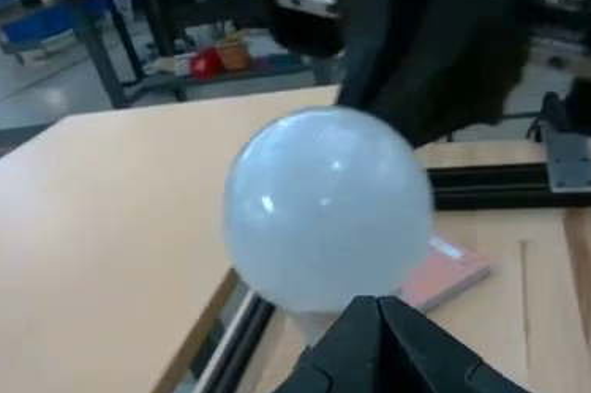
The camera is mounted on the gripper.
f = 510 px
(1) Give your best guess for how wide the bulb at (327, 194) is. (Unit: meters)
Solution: 0.055 m
